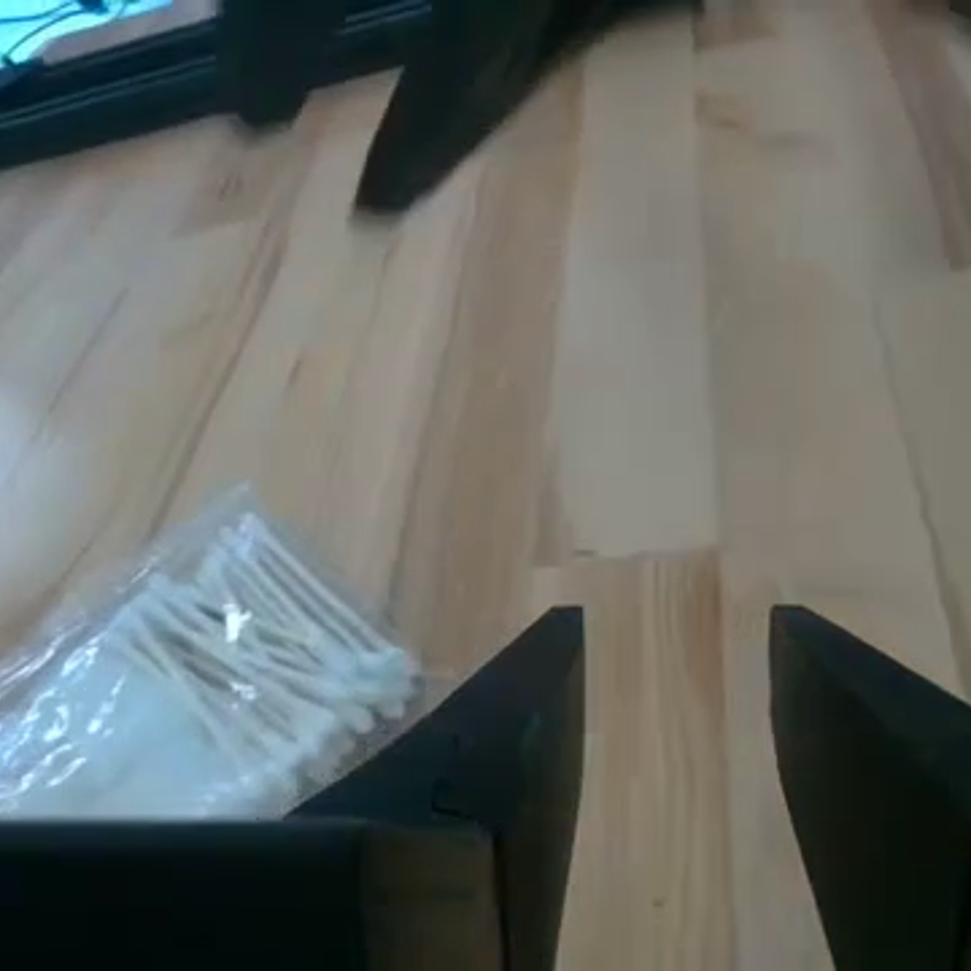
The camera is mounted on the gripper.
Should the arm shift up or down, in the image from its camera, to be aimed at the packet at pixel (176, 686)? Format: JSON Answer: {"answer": "down"}
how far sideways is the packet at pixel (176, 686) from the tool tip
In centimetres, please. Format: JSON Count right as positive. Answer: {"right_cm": -10.4}
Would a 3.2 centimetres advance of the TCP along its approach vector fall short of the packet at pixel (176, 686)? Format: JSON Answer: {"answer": true}
